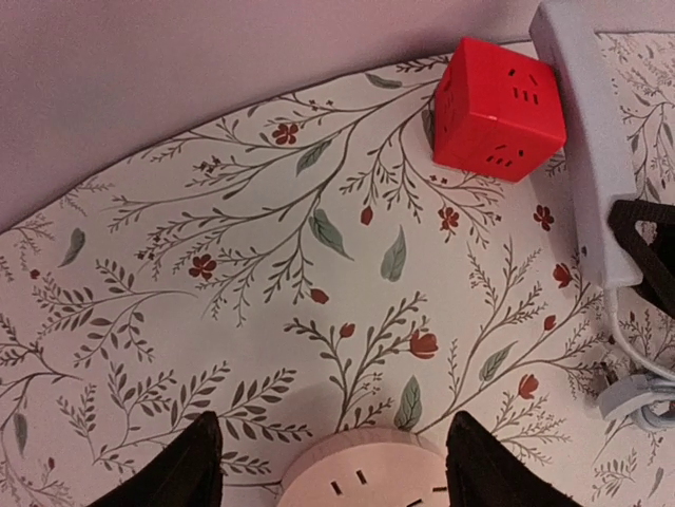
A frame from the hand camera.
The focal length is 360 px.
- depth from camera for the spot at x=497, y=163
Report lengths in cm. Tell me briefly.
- Estimated at 19 cm.
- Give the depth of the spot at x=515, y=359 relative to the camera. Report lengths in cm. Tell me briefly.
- It's about 19 cm away.
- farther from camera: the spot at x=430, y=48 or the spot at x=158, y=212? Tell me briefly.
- It would be the spot at x=430, y=48.
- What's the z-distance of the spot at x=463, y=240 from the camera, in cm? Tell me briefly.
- That's 20 cm.
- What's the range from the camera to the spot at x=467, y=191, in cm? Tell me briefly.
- Somewhere near 21 cm.
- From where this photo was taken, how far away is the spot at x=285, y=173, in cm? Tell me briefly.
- 20 cm or so.
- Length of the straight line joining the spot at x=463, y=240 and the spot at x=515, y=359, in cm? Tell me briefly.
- Somewhere around 8 cm.
